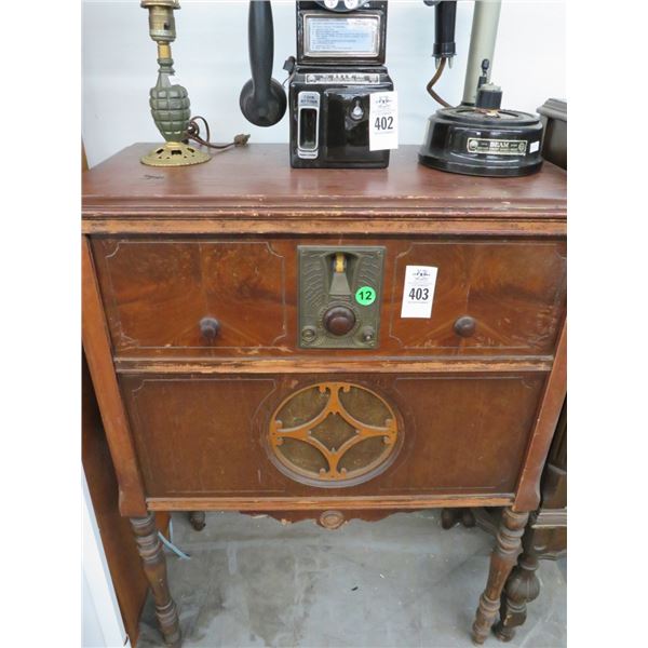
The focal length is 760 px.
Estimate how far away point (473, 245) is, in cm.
102.9
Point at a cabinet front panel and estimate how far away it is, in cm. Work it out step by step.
Location: (274, 301)
Edge pixels: (103, 295), (563, 298)
Span in the image = sqrt((563 - 103)^2 + (298 - 295)^2) = 460 px
Real span: about 63.6 cm
Distance from the camera = focal length * real span / span in the image = 760 * 63.6 / 460 = 105.1 cm
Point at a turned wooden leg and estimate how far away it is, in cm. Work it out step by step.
Location: (499, 570)
Edge pixels: (476, 643), (516, 512)
Span in the image = sqrt((516 - 476)^2 + (643 - 512)^2) = 137 px
Real span: about 23.4 cm
Distance from the camera = focal length * real span / span in the image = 760 * 23.4 / 137 = 129.8 cm
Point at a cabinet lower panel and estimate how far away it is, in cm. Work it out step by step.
Location: (301, 467)
Edge pixels: (136, 441), (528, 434)
Span in the image = sqrt((528 - 136)^2 + (441 - 434)^2) = 392 px
Real span: about 60.4 cm
Distance from the camera = focal length * real span / span in the image = 760 * 60.4 / 392 = 117.1 cm
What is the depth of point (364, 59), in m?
1.103
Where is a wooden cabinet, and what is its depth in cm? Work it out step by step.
Location: (321, 404)
Edge pixels: (83, 322), (563, 361)
Span in the image = sqrt((563 - 83)^2 + (361 - 322)^2) = 482 px
Real span: about 68.9 cm
Distance from the camera = focal length * real span / span in the image = 760 * 68.9 / 482 = 108.6 cm
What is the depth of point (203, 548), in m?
1.655
